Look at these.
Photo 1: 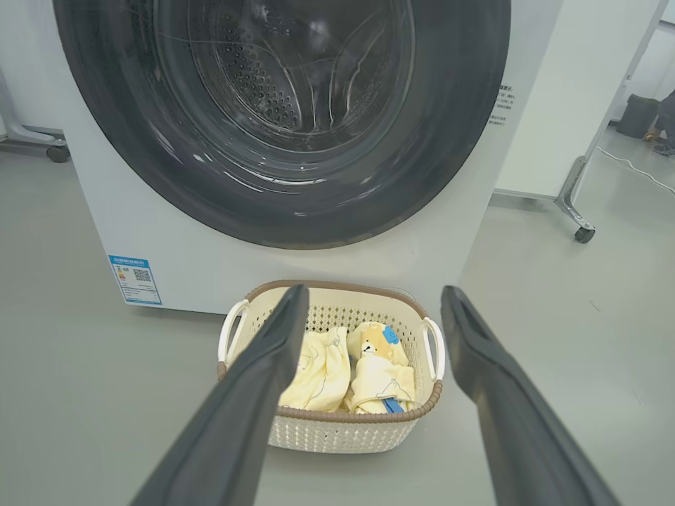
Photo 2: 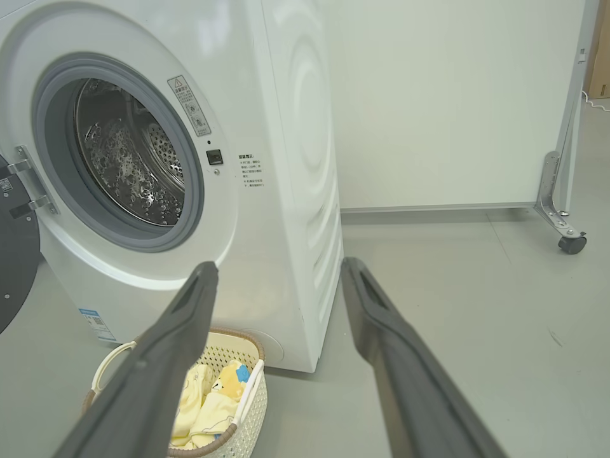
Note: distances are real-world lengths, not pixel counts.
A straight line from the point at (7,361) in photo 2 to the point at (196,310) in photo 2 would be 1110 mm long.
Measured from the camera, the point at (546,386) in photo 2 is 590 mm away.
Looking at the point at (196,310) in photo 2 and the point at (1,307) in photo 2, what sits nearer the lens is the point at (196,310) in photo 2.
